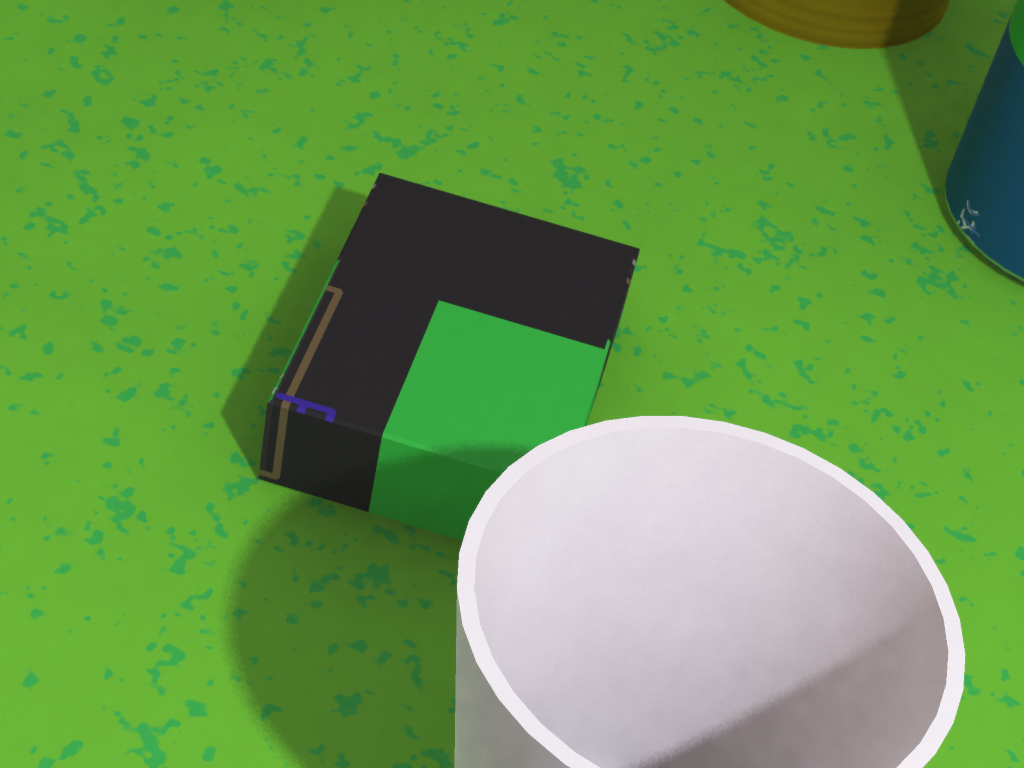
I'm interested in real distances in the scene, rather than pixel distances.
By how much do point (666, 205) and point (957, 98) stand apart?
0.12m

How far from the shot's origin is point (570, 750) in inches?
12.94

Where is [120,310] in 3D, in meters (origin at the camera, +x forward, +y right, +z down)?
(0.519, -0.099, -0.019)

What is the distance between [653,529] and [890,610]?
0.05 meters

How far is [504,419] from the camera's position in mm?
475

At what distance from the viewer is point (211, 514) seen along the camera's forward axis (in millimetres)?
477

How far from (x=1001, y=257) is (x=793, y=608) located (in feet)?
0.71

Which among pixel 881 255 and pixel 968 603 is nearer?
pixel 968 603

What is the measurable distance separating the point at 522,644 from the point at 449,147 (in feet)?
0.72

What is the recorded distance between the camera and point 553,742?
0.33m

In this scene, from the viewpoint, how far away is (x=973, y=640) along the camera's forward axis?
0.49 metres

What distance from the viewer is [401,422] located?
18.48 inches

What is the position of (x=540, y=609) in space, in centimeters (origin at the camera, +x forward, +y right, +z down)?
(40.0, 0.6, 4.4)

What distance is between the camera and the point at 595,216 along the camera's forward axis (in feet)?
1.89

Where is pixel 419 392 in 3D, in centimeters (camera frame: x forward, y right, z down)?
(47.7, -2.1, 0.2)

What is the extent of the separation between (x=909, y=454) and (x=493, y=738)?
218 mm

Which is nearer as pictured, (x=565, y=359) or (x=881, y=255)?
(x=565, y=359)

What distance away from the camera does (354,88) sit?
598 mm

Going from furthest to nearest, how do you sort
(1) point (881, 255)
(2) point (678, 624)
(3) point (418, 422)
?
(1) point (881, 255) > (3) point (418, 422) > (2) point (678, 624)

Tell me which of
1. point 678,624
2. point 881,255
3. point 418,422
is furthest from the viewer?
point 881,255

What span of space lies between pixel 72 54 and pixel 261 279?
0.342ft

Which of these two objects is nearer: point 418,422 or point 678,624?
point 678,624

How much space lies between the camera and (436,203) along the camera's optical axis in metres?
0.53
